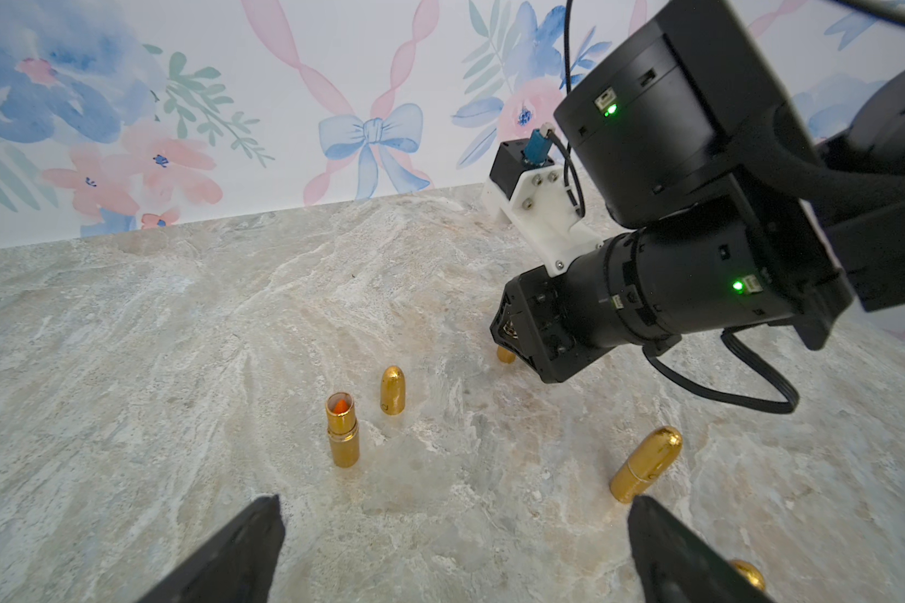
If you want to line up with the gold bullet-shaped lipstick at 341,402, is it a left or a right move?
Left
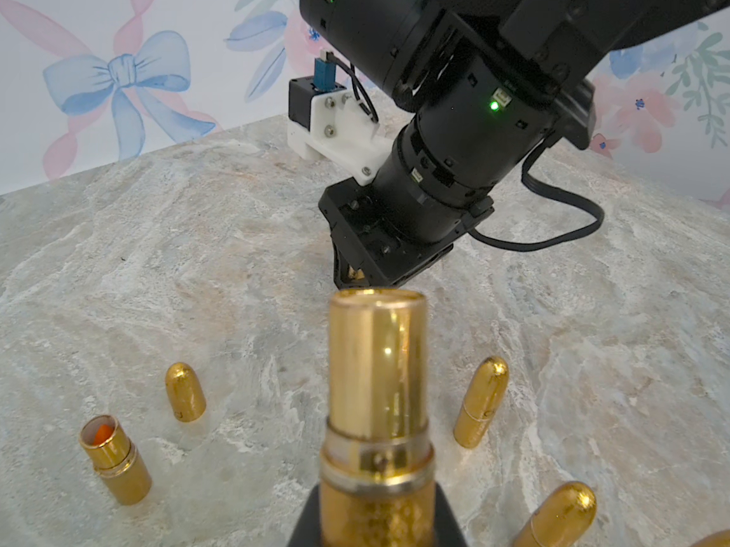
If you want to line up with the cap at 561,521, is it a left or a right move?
Right
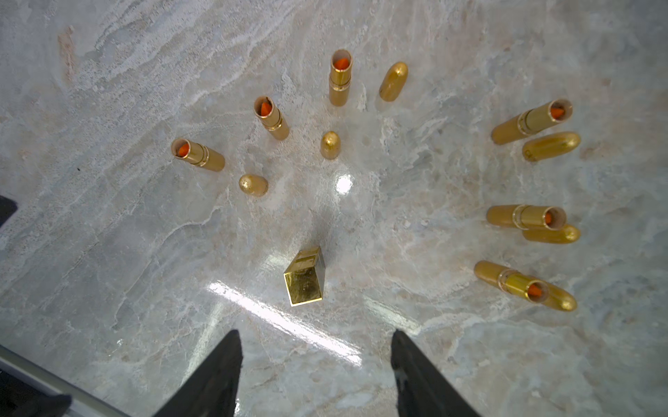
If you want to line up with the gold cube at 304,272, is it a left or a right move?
Left
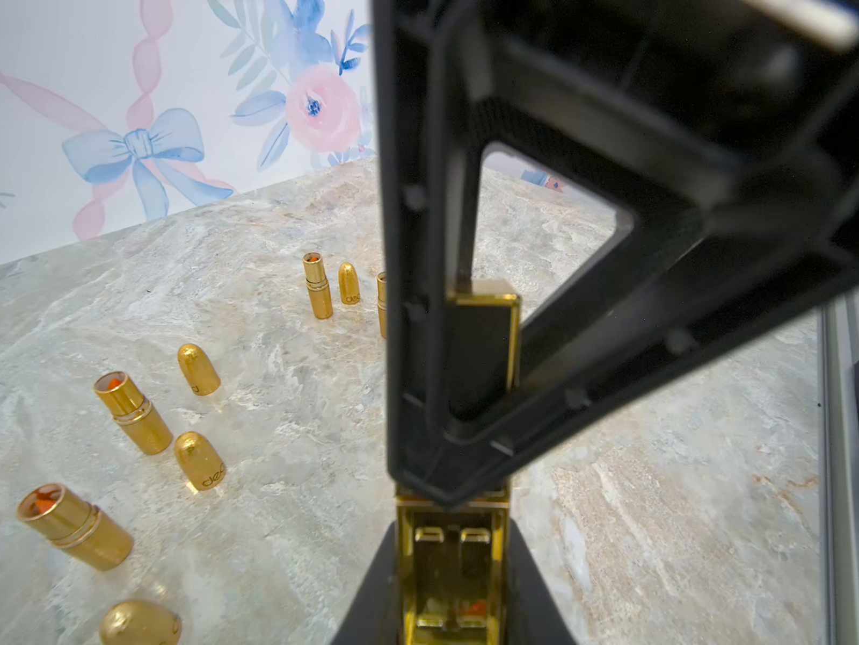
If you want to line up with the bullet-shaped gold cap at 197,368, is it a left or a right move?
Left
